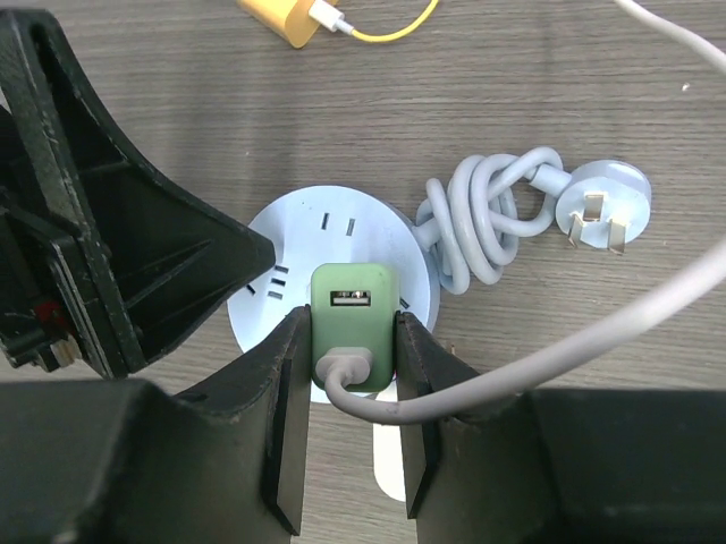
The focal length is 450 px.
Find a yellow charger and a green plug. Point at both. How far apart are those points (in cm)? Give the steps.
Yellow charger: pixel (288, 17), depth ≈ 21.9 cm
Green plug: pixel (353, 309), depth ≈ 13.4 cm
Offset in the image plane ≈ 14.2 cm
Depth offset = 21.9 − 13.4 = 8.5 cm
Total distance = √(offset in the image plane² + depth offset²) = √(14.2² + 8.5²) = 16.5 cm
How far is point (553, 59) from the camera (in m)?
0.216
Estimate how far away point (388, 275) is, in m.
0.134
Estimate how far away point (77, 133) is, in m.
0.117
